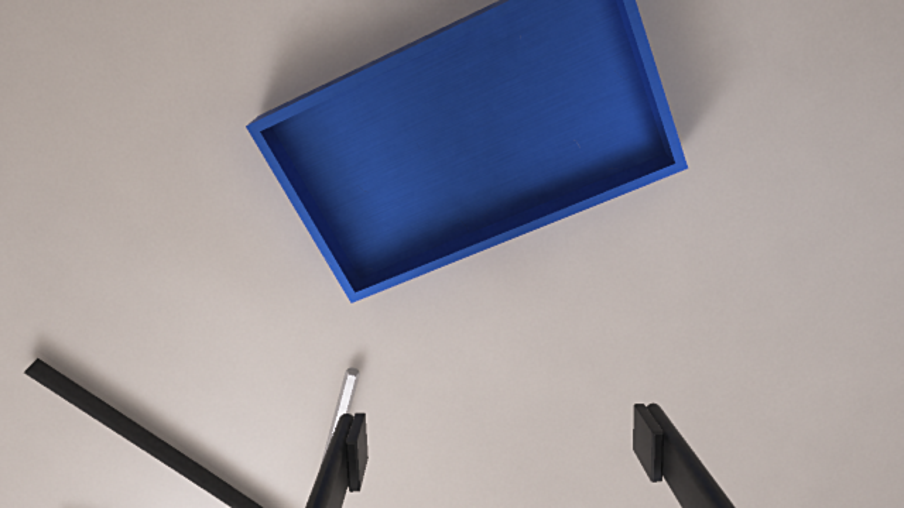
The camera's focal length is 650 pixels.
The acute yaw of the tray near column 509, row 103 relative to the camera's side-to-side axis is 25°.
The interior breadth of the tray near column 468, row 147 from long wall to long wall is 4.9 cm.
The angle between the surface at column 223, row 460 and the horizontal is 0°.
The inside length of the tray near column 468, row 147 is 8.9 cm.
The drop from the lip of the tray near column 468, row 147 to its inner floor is 0.9 cm.
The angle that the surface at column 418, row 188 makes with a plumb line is 90°.
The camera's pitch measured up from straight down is 25°.
